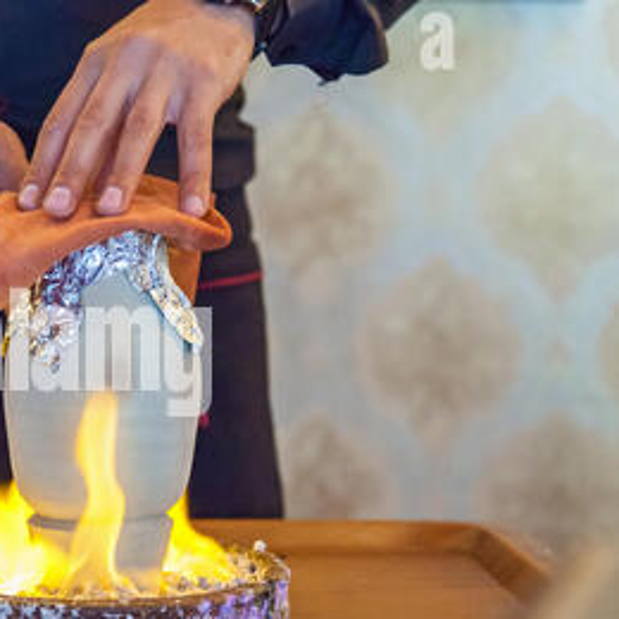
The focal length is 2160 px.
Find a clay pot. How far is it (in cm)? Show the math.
Location: (136, 422)
Edge pixels: (110, 274), (117, 567)
Apparent size = √((117 - 110)² + (567 - 274)²) = 293 px
True size ≈ 20.3 cm
Distance from the camera = focal length × true size / apparent size = 2160 × 20.3 / 293 = 149.7 cm
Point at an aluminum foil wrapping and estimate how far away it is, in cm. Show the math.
Location: (86, 270)
Edge pixels: (8, 322), (170, 274)
Apparent size = √((170 - 8)² + (322 - 274)²) = 169 px
True size ≈ 11.6 cm
Distance from the camera = focal length × true size / apparent size = 2160 × 11.6 / 169 = 148.3 cm
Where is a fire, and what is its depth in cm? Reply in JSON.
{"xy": [89, 544], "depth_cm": 151.4}
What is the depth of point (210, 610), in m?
1.441
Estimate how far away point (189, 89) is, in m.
1.548
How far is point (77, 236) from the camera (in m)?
1.443
